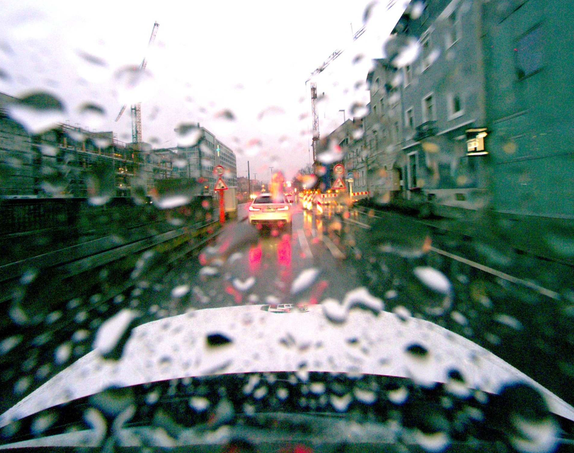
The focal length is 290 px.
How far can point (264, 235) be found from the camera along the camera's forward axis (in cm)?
1129

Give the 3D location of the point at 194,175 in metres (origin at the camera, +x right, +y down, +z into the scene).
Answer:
(-5.02, -2.75, 15.41)

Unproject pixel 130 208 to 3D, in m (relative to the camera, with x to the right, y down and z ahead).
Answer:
(-3.06, -0.37, 5.65)

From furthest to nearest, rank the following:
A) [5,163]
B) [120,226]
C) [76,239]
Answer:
[5,163] > [120,226] > [76,239]

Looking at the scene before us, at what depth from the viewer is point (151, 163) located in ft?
109

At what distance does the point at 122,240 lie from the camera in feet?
17.5

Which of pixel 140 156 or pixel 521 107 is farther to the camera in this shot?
pixel 140 156

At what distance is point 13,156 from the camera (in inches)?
1757

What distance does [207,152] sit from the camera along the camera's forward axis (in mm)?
15337

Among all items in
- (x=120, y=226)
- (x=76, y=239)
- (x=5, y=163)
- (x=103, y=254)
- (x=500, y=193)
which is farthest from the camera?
(x=5, y=163)

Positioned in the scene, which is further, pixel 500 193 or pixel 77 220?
pixel 500 193

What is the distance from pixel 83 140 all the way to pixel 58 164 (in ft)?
32.2

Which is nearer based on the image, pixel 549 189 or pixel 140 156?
pixel 549 189

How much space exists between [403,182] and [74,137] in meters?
67.2

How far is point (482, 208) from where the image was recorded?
15920mm

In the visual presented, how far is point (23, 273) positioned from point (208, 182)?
41.6 feet

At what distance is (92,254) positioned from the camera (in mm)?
4520

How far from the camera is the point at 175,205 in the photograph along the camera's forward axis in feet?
25.5

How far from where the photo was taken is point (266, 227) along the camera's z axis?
11.3 m

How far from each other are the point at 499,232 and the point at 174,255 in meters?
9.65

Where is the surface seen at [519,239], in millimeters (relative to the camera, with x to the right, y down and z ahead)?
(6374, 320, 8311)

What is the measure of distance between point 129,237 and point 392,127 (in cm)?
2825

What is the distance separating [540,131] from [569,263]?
883 centimetres
